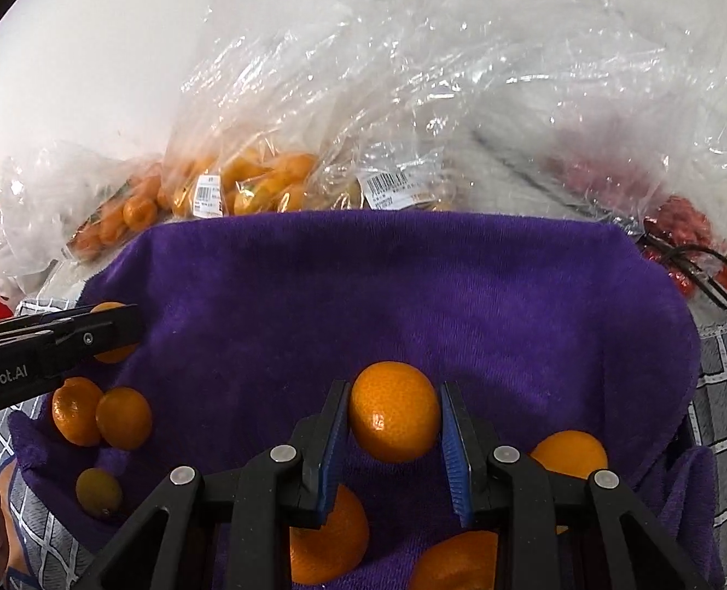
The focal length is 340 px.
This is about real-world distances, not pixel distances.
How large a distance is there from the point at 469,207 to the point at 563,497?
15.0cm

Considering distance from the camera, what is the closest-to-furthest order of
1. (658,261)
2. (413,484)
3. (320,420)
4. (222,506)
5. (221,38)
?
(222,506), (320,420), (413,484), (658,261), (221,38)

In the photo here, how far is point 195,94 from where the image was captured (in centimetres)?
21.9

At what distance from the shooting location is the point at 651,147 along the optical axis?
110 millimetres

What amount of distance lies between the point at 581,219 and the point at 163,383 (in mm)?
260

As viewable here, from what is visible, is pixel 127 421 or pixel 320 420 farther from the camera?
pixel 127 421

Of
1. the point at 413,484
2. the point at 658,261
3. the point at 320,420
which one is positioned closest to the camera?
the point at 320,420

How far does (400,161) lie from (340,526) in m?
0.18

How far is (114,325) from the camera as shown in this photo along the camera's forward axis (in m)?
0.12

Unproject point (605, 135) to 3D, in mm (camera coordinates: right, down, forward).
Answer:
(115, -80, 120)

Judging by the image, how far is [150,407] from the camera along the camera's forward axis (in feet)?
0.51

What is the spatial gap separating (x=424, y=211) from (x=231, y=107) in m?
0.18

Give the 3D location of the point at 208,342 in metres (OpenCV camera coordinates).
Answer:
(-0.090, 0.027, 0.180)

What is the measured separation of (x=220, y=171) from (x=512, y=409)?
0.850ft

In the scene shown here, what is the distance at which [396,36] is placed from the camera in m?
0.16

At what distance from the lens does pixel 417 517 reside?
107mm

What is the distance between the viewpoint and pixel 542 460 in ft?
0.30

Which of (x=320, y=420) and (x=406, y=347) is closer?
(x=320, y=420)

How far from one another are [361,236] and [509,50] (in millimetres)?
128

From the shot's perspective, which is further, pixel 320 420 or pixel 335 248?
pixel 335 248

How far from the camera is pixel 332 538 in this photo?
84 millimetres

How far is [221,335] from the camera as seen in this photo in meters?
0.18

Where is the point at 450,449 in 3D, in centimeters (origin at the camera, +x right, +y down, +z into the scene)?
(2.4, 4.5, 8.8)
